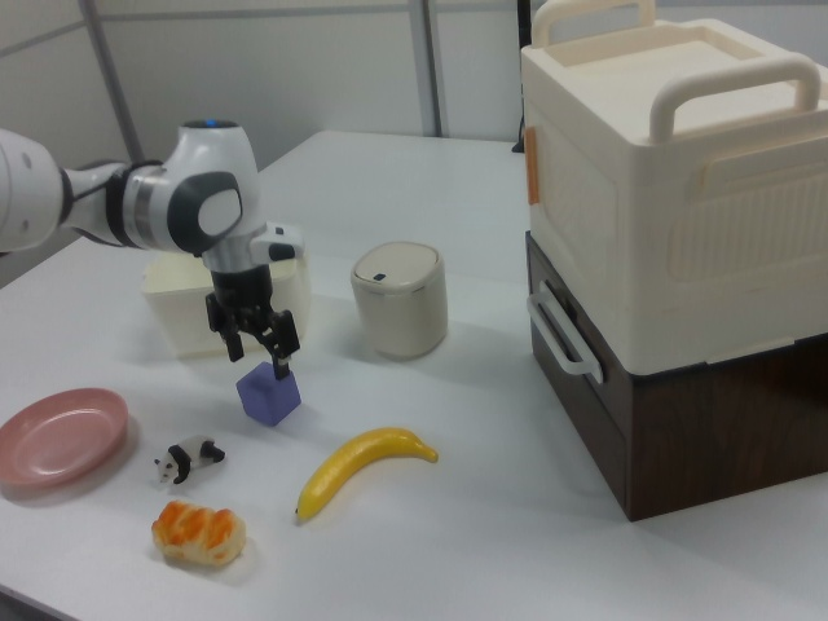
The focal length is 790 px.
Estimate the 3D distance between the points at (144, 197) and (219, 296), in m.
0.194
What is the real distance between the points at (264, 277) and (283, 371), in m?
0.134
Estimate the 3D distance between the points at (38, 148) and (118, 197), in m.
0.190
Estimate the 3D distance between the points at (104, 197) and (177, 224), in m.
0.101
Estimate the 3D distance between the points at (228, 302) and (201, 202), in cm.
18.4
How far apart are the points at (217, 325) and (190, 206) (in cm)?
28.3
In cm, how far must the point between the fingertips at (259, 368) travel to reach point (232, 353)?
4.6
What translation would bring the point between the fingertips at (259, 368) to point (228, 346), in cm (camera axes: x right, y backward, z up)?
-4.4, -0.4, 3.1
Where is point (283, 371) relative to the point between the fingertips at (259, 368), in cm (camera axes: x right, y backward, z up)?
4.1, 4.1, -0.2
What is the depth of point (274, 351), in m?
1.039
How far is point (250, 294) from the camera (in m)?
1.006
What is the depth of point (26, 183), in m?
0.654
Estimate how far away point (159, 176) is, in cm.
86.8
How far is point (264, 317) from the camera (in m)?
1.026
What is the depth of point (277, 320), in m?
1.008
